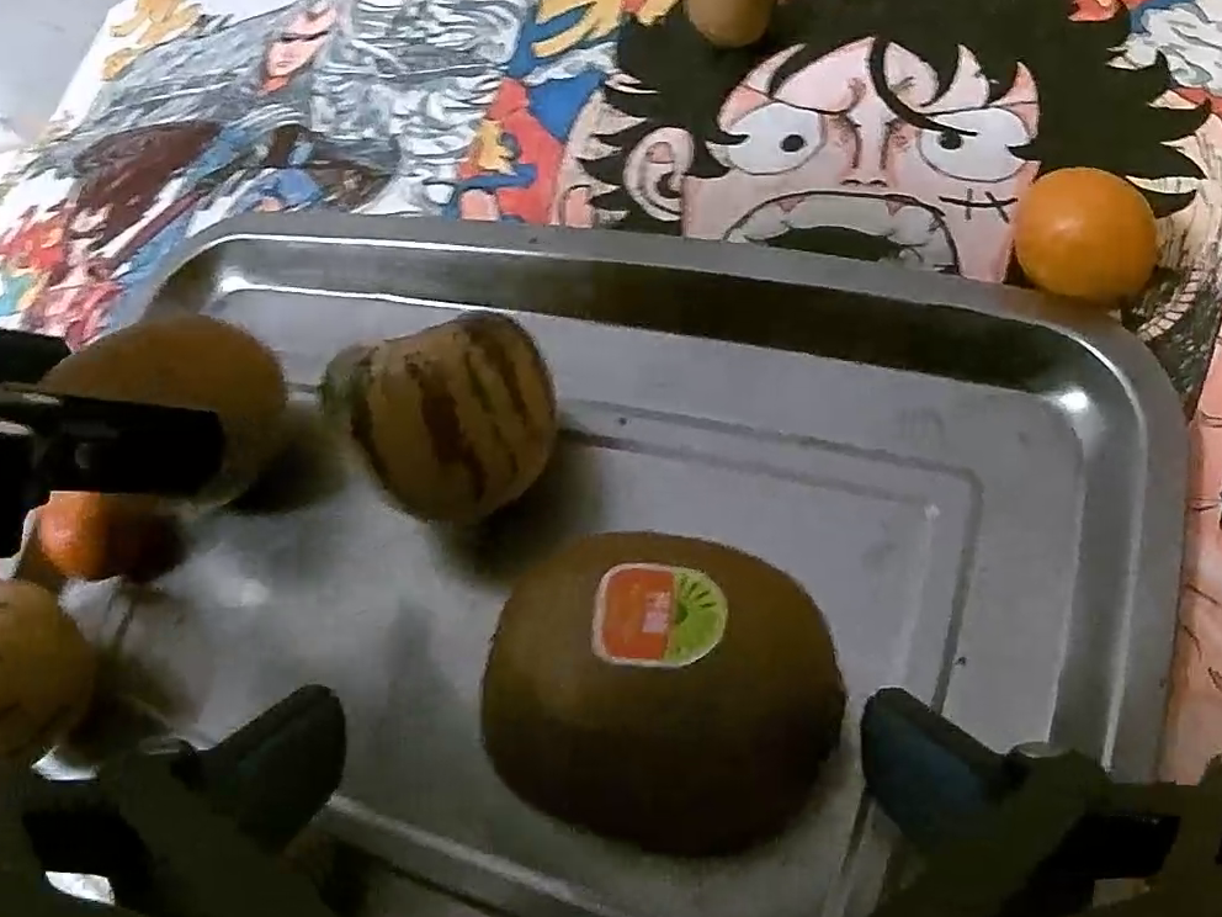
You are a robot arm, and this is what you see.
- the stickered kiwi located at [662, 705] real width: 6.4 centimetres.
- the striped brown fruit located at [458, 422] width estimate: 4.5 centimetres.
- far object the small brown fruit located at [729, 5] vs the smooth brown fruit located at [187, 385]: The small brown fruit.
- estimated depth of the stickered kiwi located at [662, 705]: 14.2 centimetres.
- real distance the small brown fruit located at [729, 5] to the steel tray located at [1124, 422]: 17.1 centimetres.
